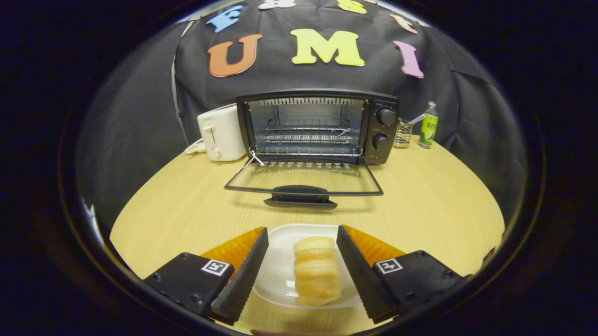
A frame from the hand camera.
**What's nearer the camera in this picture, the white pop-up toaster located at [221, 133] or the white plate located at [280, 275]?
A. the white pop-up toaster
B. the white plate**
B

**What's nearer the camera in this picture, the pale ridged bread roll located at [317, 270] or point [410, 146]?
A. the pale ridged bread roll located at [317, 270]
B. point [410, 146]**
A

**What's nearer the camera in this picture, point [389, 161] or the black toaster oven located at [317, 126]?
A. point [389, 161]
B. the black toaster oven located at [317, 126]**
A

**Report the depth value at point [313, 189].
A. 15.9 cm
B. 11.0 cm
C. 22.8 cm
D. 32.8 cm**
C

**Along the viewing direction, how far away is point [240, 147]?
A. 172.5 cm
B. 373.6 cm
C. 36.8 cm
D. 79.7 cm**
C

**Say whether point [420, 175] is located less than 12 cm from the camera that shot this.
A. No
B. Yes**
A

